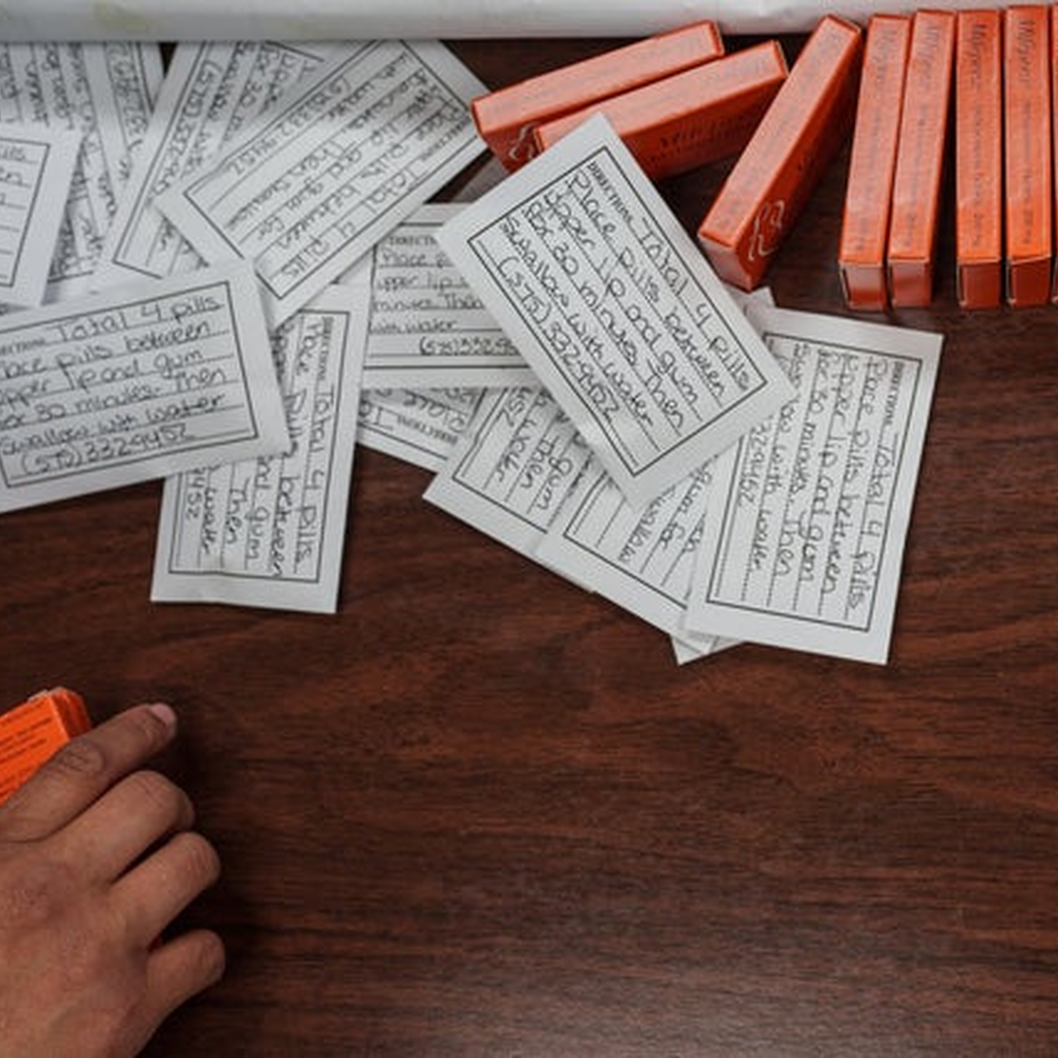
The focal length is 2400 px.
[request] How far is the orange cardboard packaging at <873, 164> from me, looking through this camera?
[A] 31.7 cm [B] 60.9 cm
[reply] B
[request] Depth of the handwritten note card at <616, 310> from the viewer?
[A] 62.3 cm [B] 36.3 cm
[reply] A
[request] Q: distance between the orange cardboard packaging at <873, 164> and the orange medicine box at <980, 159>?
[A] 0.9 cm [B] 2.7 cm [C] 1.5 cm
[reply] B
